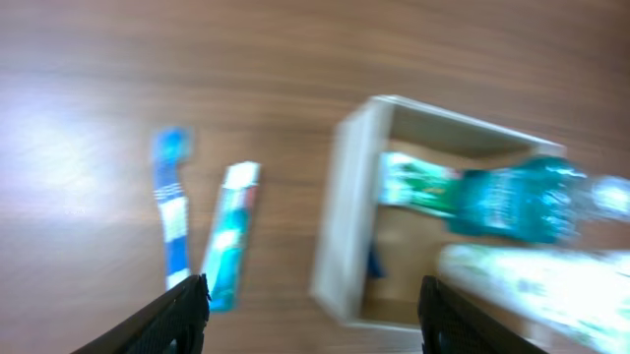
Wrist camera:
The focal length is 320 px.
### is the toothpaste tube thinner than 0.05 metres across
Yes

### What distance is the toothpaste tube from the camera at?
0.316 metres

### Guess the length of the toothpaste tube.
0.152 metres

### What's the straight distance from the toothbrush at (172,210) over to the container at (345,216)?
0.170 metres

